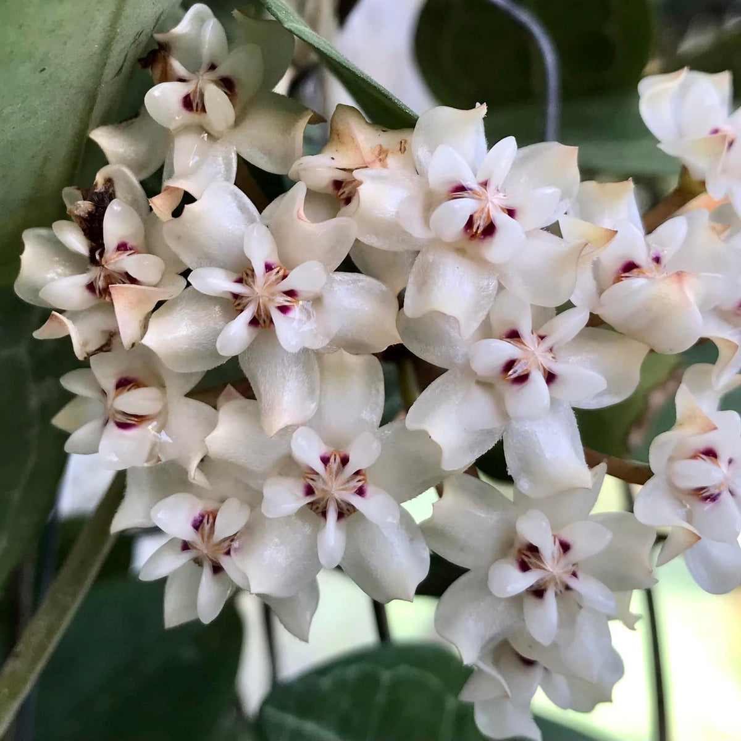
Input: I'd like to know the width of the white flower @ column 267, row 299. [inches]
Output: 0.7 inches
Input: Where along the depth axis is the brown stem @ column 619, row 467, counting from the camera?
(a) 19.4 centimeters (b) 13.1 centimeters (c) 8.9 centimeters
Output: (c) 8.9 centimeters
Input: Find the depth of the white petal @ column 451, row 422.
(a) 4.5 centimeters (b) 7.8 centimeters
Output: (b) 7.8 centimeters
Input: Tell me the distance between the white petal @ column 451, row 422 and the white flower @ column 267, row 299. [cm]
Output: 1.6 centimeters
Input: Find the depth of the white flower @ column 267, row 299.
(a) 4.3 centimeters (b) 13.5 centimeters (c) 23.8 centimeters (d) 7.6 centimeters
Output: (d) 7.6 centimeters
